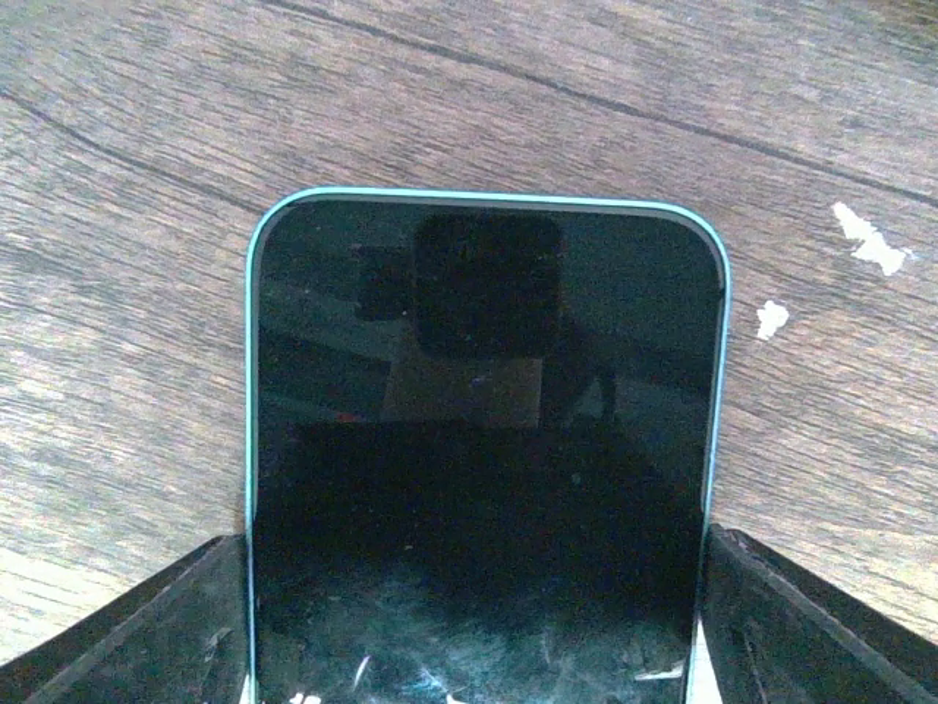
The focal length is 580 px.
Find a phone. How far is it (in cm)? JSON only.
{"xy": [487, 370], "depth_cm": 8.6}
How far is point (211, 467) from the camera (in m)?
0.095
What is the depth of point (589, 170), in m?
0.088
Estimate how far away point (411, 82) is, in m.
0.086
